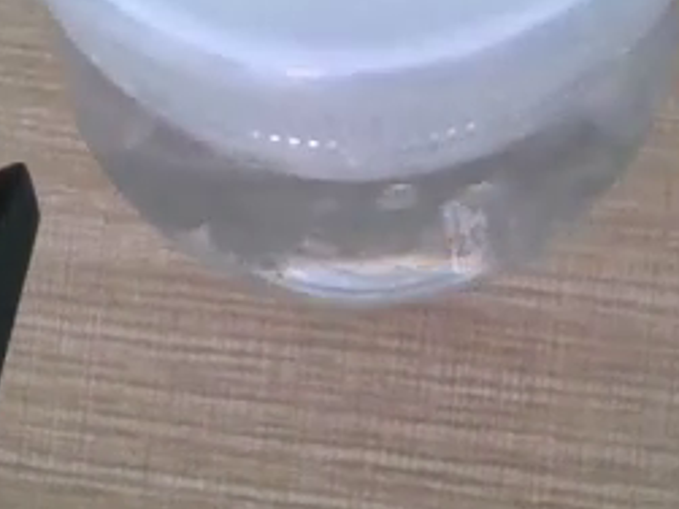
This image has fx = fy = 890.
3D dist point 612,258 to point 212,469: 0.121 metres
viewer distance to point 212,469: 0.235 metres
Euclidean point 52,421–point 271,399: 0.060 metres
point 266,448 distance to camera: 0.235 metres
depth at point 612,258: 0.237 metres
